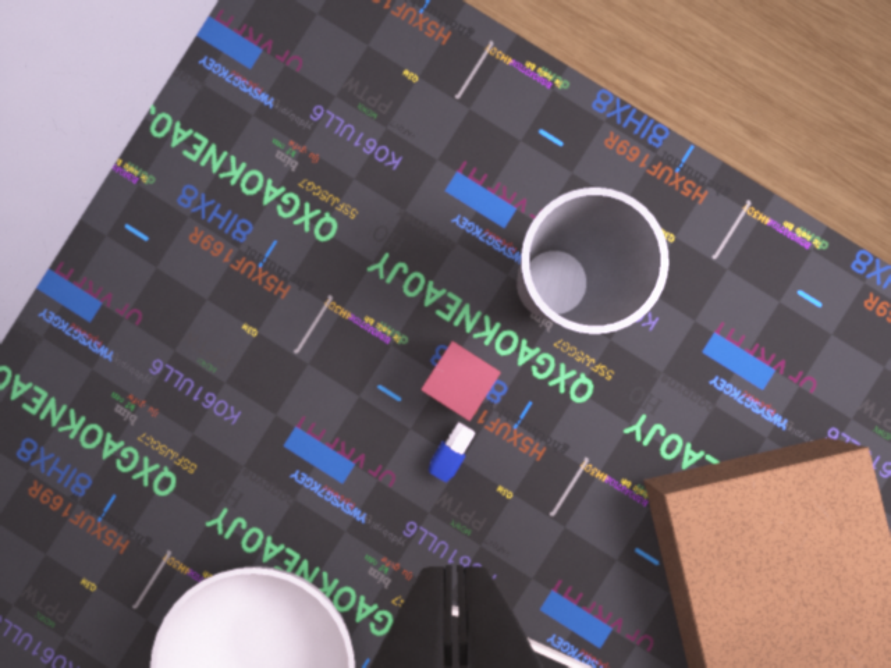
Q1. The gripper should point straight at the bowl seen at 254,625. How far must it move in each in-plane direction (m)? Positive means right and down.
A1. [-0.124, 0.129]

Q2. Teleop here — fingers closer to the box seen at 778,558 or the cup?
A2. cup

Q3. In the direction the fingers point, how far is the bowl ahead of the jaws (m)?
A3. 0.209

Q4. Estimate the gripper-frame move that brings the fingertips to the block seen at 461,380. Measure in m. Positive means right and down and forward.
A4. [0.005, -0.026, 0.180]

Q5. Given the wrist camera frame, should the end effector be moved up or down to point directly at pixel 302,138?
A5. up

Q6. What is the two-direction offset between the gripper axis and pixel 286,311 (m)? Count right and down as positive.
A6. [-0.105, -0.067]

